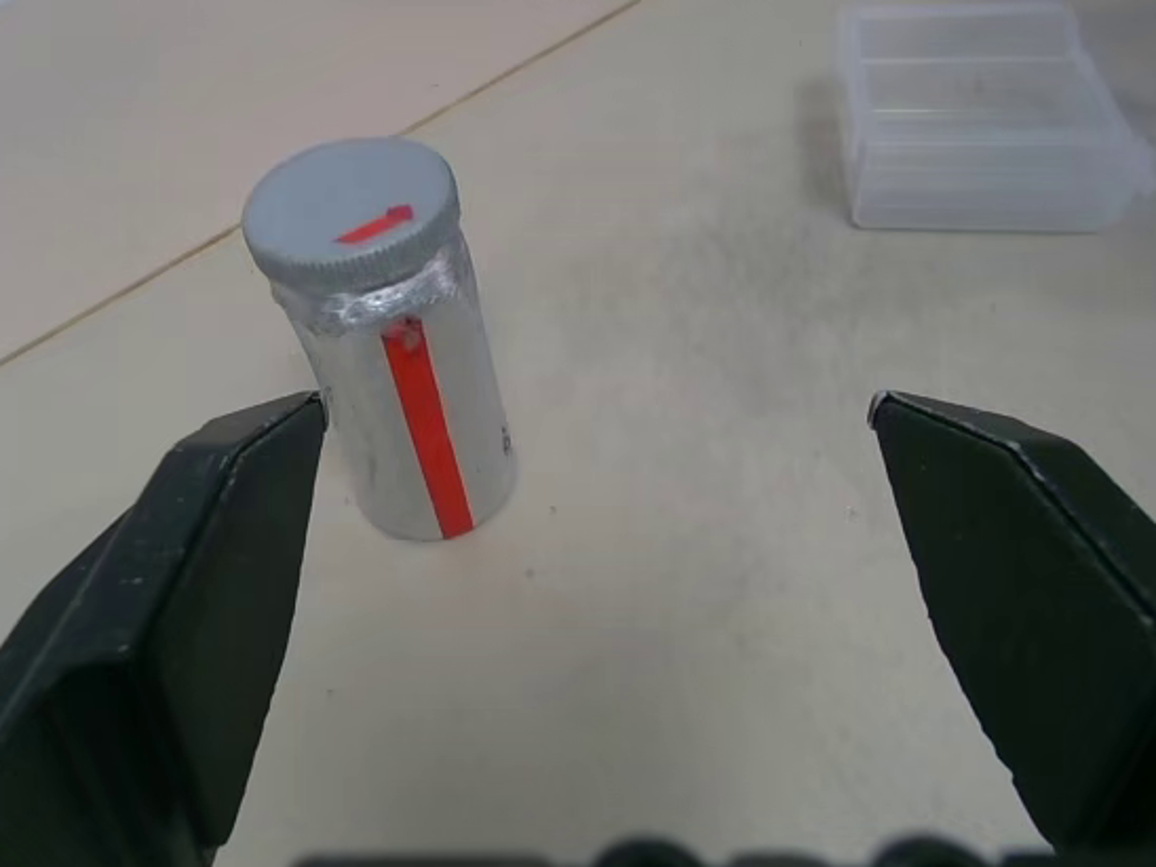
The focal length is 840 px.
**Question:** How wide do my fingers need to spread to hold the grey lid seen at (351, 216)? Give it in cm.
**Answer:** 4.8 cm

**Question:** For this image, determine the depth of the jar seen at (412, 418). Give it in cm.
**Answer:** 21.0 cm

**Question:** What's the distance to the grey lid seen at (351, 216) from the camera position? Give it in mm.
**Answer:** 185 mm

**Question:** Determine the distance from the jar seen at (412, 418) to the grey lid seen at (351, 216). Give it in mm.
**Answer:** 54 mm

